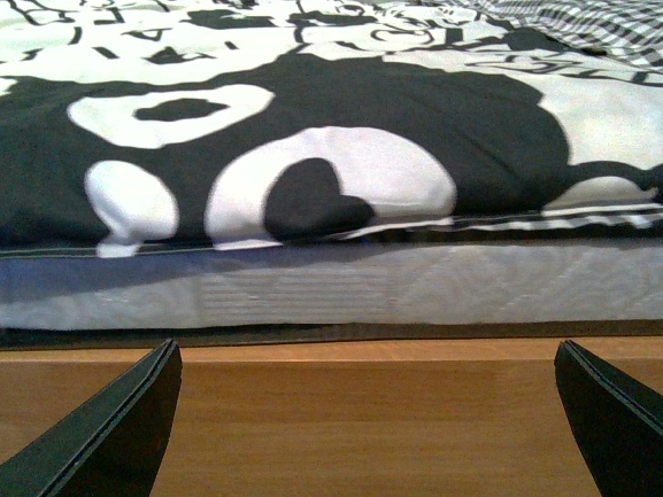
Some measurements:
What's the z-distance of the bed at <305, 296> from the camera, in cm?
23.7 cm
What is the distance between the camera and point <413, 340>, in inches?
9.9 in
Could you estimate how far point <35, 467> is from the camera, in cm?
6.2 cm
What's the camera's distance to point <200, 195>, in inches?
8.1 in
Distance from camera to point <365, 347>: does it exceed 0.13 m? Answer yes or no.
Yes
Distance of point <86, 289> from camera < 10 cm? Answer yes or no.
No
